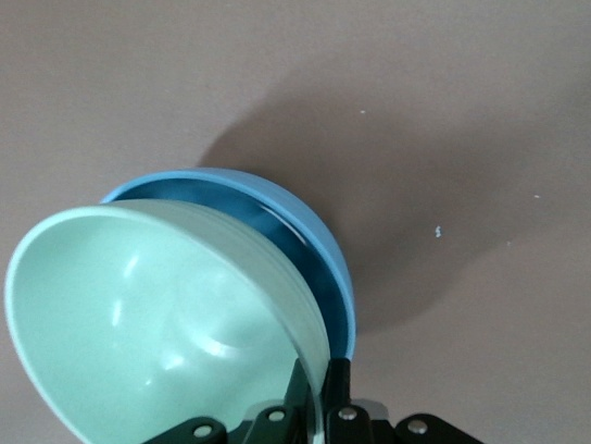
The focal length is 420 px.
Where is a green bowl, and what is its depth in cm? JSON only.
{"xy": [158, 313], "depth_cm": 19.9}
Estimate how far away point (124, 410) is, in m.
0.188
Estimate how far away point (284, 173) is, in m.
0.207
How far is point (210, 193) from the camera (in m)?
0.183
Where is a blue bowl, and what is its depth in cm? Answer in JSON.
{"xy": [240, 194], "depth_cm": 18.2}
